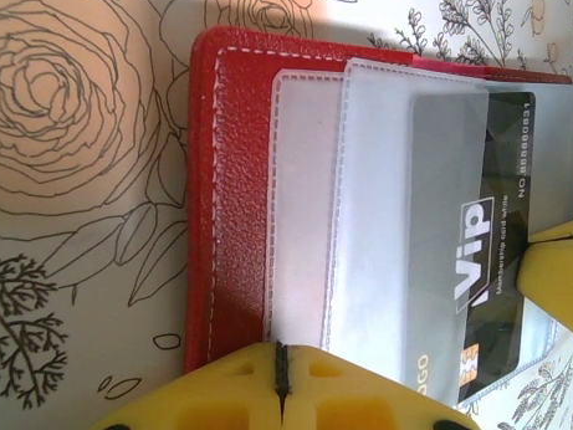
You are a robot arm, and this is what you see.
<question>depth check: pixel x=569, y=394 vs pixel x=226, y=374, which is farther</question>
<answer>Pixel x=569, y=394</answer>
<question>depth check: pixel x=415, y=138 vs pixel x=160, y=11, which is farther</question>
<answer>Pixel x=415, y=138</answer>
<question>Give the depth of pixel x=223, y=262 relative to the camera. (Unit: cm)</question>
<answer>Approximately 8.1 cm</answer>
<question>Depth reading at pixel x=180, y=56 in cm?</question>
<answer>Approximately 8.0 cm</answer>
